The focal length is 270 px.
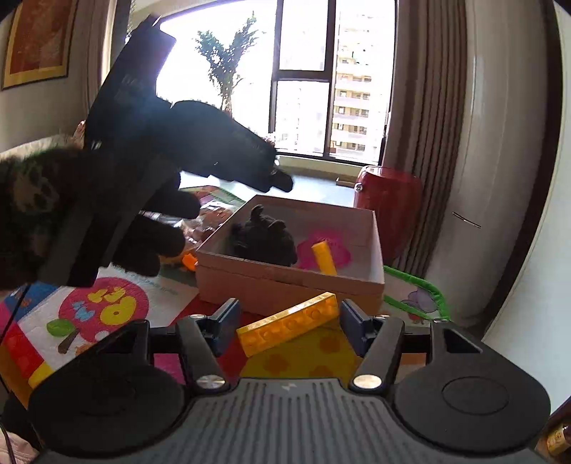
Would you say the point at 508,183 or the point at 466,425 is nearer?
the point at 466,425

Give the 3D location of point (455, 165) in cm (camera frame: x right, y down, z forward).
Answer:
(68.0, -31.5, 90.5)

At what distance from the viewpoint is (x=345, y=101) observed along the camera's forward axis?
8.417 ft

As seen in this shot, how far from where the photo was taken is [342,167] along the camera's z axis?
2795mm

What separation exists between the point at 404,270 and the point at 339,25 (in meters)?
2.666

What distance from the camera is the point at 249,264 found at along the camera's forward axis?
0.258 metres

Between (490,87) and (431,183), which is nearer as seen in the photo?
(490,87)

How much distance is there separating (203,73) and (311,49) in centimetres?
138.4

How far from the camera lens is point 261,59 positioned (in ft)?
8.383

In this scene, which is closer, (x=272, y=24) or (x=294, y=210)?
(x=294, y=210)

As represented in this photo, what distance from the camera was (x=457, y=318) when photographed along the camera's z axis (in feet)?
3.056

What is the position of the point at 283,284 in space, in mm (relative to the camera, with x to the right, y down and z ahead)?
(-5, 40, 257)

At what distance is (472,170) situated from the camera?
74.9cm

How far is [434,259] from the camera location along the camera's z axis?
1.033 m

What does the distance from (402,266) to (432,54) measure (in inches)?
38.97

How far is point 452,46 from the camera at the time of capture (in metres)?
0.705

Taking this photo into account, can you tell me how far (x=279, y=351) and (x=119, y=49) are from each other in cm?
246.0

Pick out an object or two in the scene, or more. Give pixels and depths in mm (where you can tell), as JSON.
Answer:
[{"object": "yellow brick", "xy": [324, 257]}, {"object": "black plush toy", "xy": [264, 237], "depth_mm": 319}, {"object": "red stool", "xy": [389, 200], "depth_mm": 859}, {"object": "cardboard box", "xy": [282, 282], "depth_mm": 258}]
